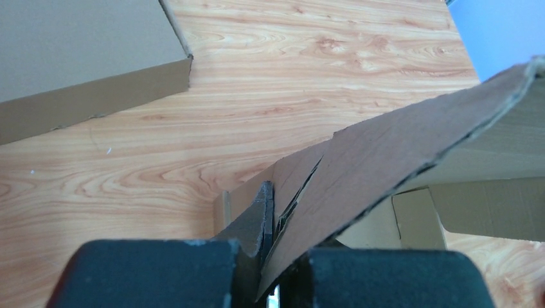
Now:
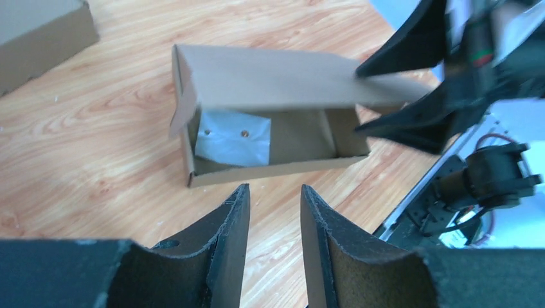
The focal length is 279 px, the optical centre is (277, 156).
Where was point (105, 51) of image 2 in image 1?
[189, 105]
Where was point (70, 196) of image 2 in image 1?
hidden
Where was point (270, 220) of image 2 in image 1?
out of view
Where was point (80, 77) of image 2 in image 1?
[147, 131]
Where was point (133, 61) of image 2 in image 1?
[214, 127]
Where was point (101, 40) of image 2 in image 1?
[190, 91]
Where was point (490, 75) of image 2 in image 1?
out of view
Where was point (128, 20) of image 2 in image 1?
[228, 75]
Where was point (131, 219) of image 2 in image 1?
out of view
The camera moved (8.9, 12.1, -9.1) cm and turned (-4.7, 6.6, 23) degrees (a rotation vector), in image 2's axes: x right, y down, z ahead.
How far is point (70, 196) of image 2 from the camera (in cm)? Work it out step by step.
In image 1: hidden, so can't triangulate
Estimated depth ≈ 32.0 cm
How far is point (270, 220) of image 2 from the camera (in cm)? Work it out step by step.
In image 1: out of view, so can't triangulate
Estimated depth ≈ 38.9 cm
